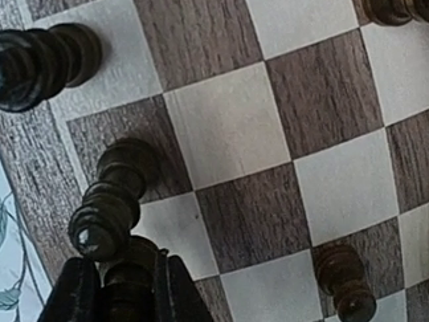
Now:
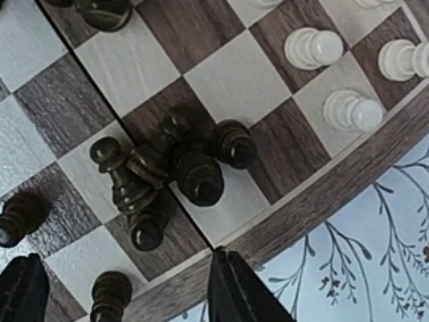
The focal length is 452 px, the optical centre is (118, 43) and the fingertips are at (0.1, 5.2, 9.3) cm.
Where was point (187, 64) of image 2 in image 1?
out of view
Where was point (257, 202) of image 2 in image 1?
out of view
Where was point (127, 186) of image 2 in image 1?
out of view
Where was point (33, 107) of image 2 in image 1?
[402, 151]
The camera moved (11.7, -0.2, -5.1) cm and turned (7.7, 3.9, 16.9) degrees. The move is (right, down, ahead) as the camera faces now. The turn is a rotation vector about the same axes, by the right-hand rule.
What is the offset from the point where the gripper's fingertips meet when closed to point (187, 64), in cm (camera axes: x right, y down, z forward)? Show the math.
Match in image 1: out of view, so can't triangulate
Depth by eye ≈ 16.3 cm
Right of the camera = (x - centre x) * depth / focal length = (187 - 118) * 16.3 / 452 = 2.5 cm
Down from the camera = (y - centre y) * depth / focal length = (64 - 43) * 16.3 / 452 = 0.8 cm
Offset = (right, down, depth) - fingertips = (2.5, 0.8, 16.3) - (0.1, 5.2, 9.3) = (2.4, -4.4, 7.0) cm
Between the fingers? no
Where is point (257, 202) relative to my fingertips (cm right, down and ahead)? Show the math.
Match in image 1: out of view, so can't triangulate
Depth by eye ≈ 15.8 cm
Right of the camera ≈ 5.2 cm
Down from the camera ≈ 6.0 cm
Offset = (right, down, depth) - fingertips = (5.2, 6.0, 15.8) - (0.1, 5.2, 9.3) = (5.1, 0.8, 6.5) cm
Between the fingers? no
